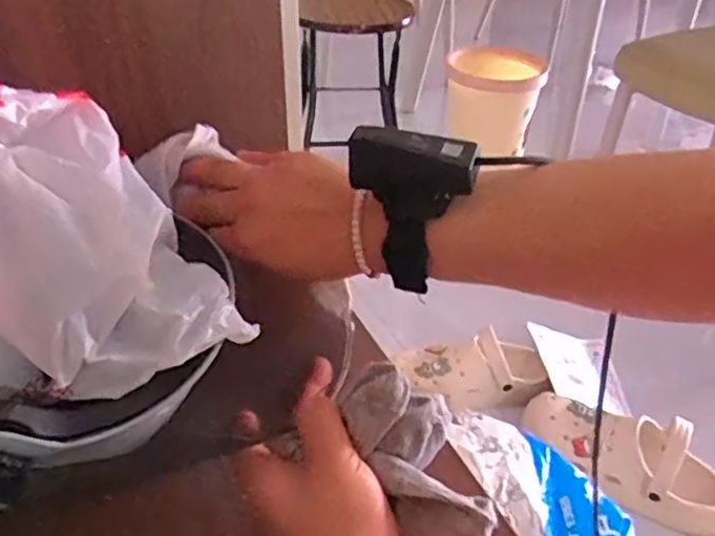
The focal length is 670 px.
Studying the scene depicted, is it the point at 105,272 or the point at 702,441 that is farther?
the point at 702,441

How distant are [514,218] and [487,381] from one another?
2.488ft

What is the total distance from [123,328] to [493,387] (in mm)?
827

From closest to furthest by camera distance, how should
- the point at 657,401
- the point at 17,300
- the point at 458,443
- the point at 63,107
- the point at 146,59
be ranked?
1. the point at 17,300
2. the point at 63,107
3. the point at 146,59
4. the point at 458,443
5. the point at 657,401

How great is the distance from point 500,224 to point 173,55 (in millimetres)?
276

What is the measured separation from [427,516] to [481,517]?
0.092ft

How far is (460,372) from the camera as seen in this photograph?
1.098 metres

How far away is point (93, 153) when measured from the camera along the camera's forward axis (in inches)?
14.09

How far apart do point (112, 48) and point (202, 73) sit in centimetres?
6.4

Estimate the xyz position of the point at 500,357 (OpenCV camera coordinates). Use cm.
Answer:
(23.2, 14.4, 109.0)

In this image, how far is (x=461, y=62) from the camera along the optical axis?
161.3cm

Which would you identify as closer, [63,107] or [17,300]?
[17,300]

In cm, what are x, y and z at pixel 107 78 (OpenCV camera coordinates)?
(-17.6, -13.5, 47.8)

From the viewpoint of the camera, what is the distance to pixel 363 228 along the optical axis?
0.408 meters

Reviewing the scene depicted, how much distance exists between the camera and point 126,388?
360mm

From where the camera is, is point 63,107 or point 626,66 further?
point 626,66

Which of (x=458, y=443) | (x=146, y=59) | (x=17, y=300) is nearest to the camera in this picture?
(x=17, y=300)

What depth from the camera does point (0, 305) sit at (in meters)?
0.330

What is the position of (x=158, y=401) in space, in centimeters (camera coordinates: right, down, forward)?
(-10.5, 7.0, 36.6)

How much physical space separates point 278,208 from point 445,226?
4.54 inches

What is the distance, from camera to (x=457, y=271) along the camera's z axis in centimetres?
39.8

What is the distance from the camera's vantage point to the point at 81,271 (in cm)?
32.8

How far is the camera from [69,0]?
1.468ft
